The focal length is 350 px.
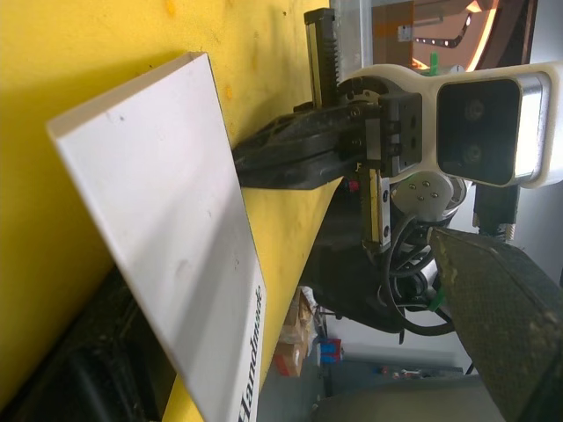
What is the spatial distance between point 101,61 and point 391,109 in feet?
0.352

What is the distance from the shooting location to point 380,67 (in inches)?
6.62

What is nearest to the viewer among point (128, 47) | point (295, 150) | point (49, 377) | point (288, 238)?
point (49, 377)

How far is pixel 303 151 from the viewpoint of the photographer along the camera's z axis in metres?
0.122

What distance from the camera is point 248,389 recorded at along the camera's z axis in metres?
0.092

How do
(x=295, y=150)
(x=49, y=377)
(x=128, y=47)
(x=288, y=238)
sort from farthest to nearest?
1. (x=288, y=238)
2. (x=295, y=150)
3. (x=128, y=47)
4. (x=49, y=377)

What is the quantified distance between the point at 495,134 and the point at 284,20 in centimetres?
12.4

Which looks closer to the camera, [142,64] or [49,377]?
[49,377]

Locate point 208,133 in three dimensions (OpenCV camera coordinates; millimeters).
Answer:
(-17, -19, 85)

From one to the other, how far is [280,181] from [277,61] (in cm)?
8.5

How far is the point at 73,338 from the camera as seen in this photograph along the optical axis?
0.055m

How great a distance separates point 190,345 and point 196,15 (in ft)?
0.300

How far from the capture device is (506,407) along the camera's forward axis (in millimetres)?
68

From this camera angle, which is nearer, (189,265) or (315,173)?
(189,265)

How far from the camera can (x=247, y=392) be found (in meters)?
0.091

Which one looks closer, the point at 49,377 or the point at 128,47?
the point at 49,377

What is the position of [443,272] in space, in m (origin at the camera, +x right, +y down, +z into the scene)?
(0.043, 0.016, 0.091)

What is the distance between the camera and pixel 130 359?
0.058 meters

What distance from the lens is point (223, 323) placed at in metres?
0.077

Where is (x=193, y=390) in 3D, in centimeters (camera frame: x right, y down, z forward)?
(-1.6, 3.3, 6.3)

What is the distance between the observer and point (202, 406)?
0.213ft

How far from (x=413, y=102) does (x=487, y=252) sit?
0.091 metres

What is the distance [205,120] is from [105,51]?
0.081 ft
